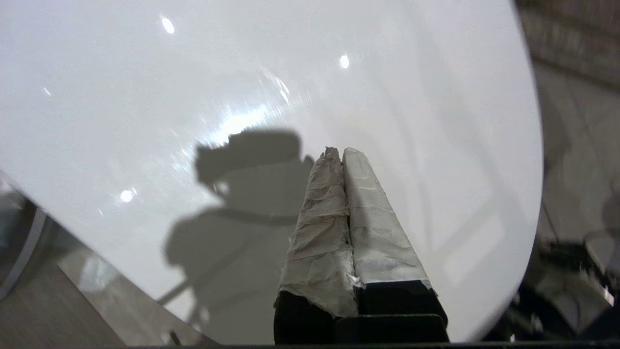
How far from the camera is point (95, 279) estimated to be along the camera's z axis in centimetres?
62.4

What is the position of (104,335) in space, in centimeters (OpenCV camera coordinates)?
(-40.8, 31.0, 61.5)

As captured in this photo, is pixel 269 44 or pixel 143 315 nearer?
pixel 269 44

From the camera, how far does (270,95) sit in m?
0.215

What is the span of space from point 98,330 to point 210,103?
634mm

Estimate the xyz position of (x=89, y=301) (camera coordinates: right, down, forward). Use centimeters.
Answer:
(-45.1, 25.0, 63.3)

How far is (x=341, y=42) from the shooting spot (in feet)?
0.710

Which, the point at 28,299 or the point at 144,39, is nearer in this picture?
the point at 144,39

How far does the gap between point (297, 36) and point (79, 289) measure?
27.48 inches

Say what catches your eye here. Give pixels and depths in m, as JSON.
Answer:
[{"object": "glossy lid", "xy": [242, 72], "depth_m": 0.205}]

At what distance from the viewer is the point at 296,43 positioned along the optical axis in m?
0.209

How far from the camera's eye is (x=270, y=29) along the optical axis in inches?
8.04

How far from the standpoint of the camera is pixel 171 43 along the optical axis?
7.58 inches

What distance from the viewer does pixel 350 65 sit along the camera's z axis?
0.224 m

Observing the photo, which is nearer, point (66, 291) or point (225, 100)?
point (225, 100)

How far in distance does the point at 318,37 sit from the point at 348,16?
0.087 feet

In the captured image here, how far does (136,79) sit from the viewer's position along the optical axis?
19.5 centimetres

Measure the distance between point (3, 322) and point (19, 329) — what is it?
25mm
